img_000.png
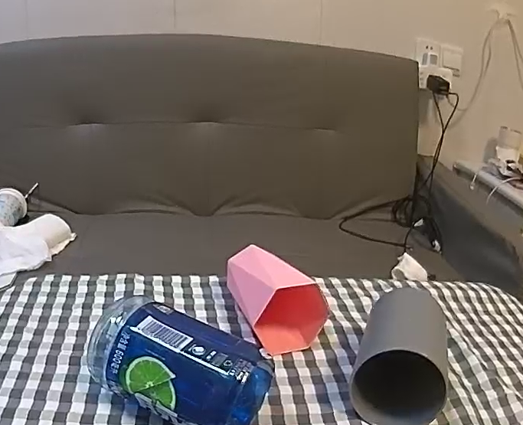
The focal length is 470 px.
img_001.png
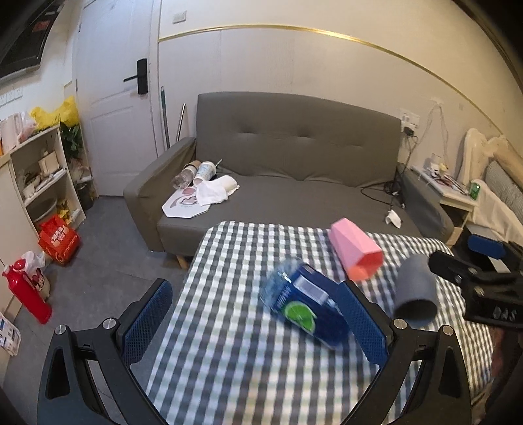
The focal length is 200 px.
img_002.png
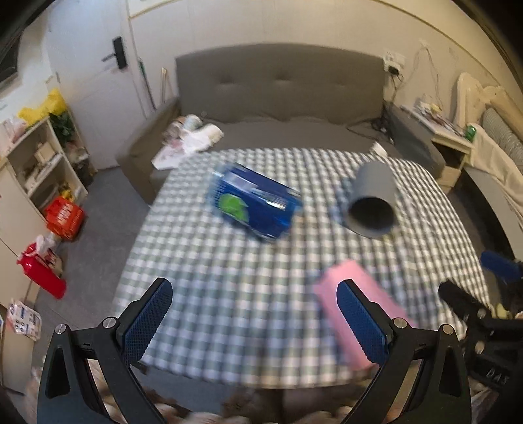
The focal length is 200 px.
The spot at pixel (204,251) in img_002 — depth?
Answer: about 25.0 centimeters
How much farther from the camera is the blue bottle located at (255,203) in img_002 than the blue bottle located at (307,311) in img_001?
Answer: 3.1 centimeters
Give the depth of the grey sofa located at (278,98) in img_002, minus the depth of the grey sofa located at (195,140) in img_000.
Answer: -25.3 centimeters
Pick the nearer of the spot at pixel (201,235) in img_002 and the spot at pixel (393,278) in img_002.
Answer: the spot at pixel (393,278) in img_002
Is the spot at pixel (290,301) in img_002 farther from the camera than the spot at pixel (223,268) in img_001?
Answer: no
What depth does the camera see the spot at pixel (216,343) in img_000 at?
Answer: about 27.4 centimeters
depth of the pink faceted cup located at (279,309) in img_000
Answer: about 37.4 centimeters
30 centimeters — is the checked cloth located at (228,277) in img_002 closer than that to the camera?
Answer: yes
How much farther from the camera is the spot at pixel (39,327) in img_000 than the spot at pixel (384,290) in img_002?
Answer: 17.1 centimeters
